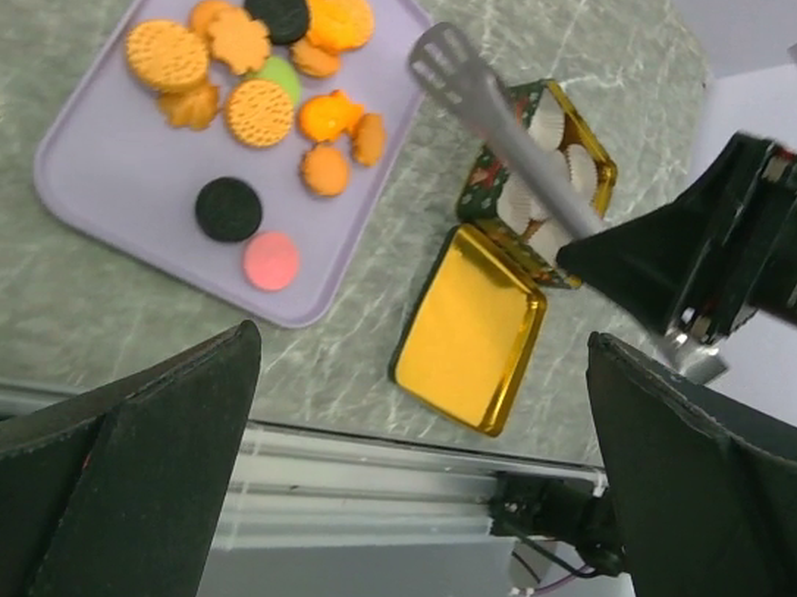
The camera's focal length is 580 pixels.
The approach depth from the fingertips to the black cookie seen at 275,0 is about 32.9cm.
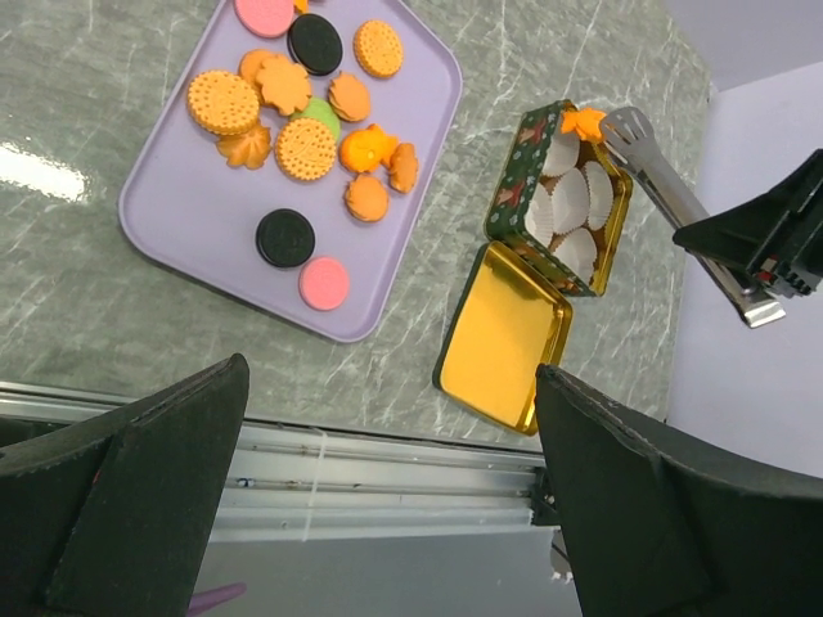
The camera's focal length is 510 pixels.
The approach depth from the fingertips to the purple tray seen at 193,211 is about 20.1cm.
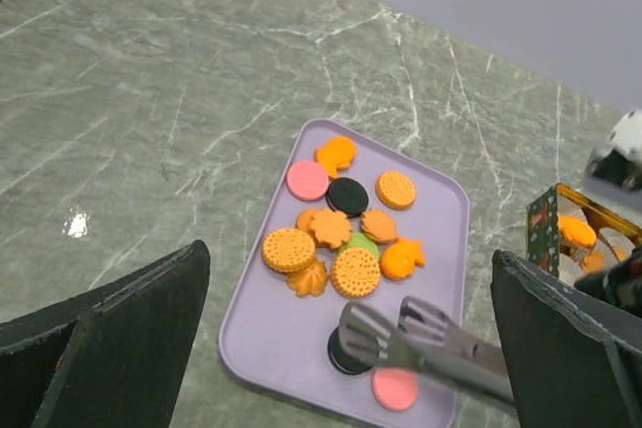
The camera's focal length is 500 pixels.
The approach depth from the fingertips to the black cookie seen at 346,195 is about 25.3cm.
